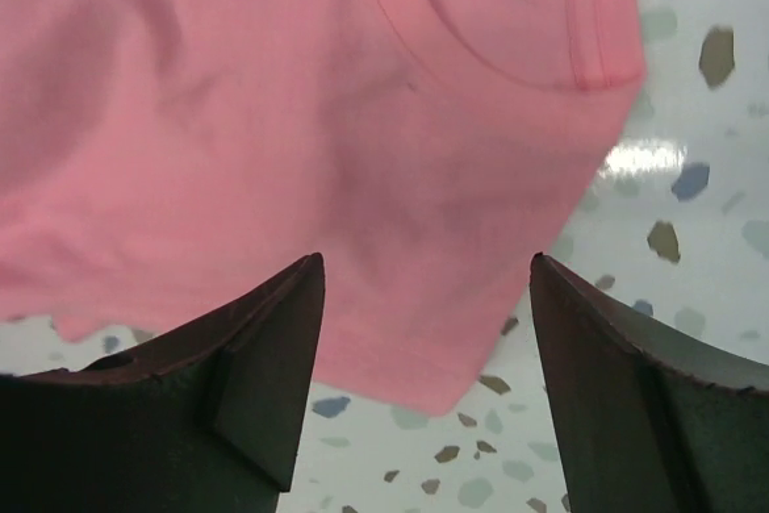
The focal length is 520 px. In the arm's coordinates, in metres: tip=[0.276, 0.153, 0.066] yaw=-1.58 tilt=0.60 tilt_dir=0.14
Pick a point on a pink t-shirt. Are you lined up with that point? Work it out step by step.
Pink t-shirt: pixel (381, 76)
Spot straight below the gripper: (443, 208)
Error right in the image ≈ -0.023 m
Error up in the image ≈ 0.052 m
Image right, in the arm's axes = (cos(yaw), sin(yaw)) = (cos(-1.58), sin(-1.58)) = (-0.009, -1.000)
Image up, in the arm's axes = (-sin(yaw), cos(yaw)) = (1.000, -0.009)
Move = error right × image right + error up × image up = -0.023 × (-0.009, -1.000) + 0.052 × (1.000, -0.009) = (0.052, 0.023) m
New position = tip + move = (0.276, 0.153) + (0.052, 0.023) = (0.328, 0.176) m
Distance to move = √(0.052² + 0.023²) = 0.057 m
Lined up (within 0.02 m)? 0.057 ≥ 0.02, so no
